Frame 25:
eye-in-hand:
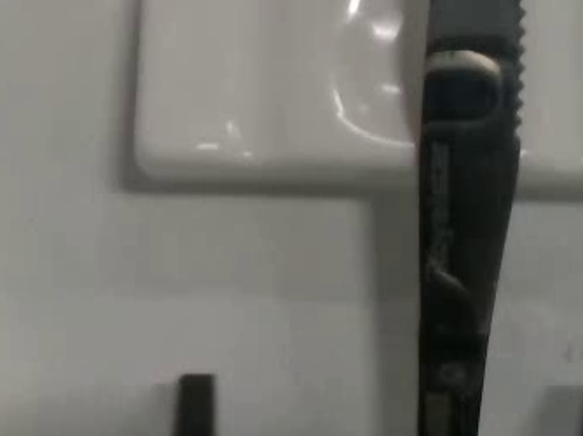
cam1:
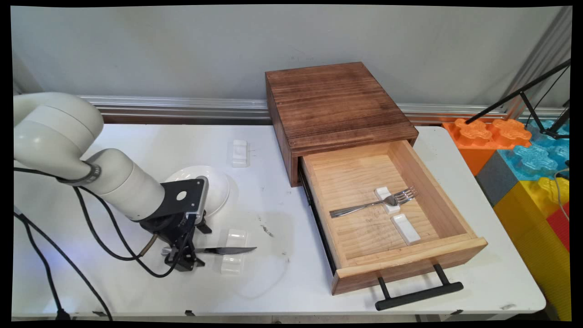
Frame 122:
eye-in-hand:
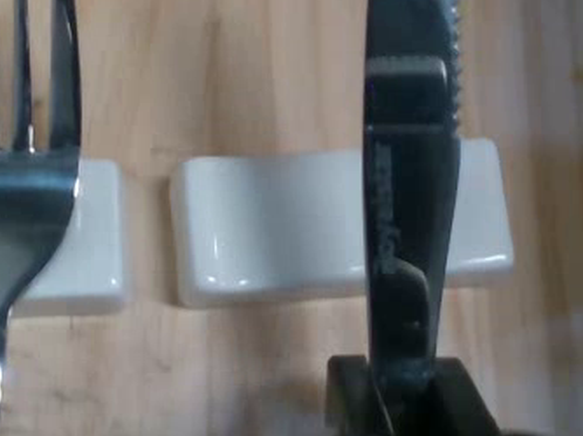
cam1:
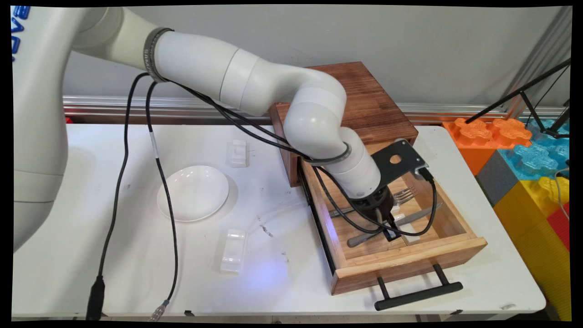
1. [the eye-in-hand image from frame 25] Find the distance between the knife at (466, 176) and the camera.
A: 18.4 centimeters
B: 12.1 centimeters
A
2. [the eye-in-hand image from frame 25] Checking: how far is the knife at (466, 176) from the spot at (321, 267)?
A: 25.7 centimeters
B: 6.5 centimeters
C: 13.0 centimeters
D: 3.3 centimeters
D
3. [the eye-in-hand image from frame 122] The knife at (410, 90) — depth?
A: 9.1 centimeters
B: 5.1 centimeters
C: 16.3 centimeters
C
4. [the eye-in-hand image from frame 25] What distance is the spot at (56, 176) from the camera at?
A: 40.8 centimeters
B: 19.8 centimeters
B
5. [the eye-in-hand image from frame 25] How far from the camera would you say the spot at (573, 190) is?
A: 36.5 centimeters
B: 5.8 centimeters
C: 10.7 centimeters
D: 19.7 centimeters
D
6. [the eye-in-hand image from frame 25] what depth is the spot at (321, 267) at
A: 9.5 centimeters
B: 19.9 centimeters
B
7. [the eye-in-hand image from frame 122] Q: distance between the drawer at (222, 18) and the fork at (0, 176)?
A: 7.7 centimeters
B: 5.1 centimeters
A
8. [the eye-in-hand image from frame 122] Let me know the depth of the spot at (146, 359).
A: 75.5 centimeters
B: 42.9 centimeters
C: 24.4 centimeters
C
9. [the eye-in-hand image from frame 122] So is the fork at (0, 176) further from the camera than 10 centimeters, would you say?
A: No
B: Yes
B
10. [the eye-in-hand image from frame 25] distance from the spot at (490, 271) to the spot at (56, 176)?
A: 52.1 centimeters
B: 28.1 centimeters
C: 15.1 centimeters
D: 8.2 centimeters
D
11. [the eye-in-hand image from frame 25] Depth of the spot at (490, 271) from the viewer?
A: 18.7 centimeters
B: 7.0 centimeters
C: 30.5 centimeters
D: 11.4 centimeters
A
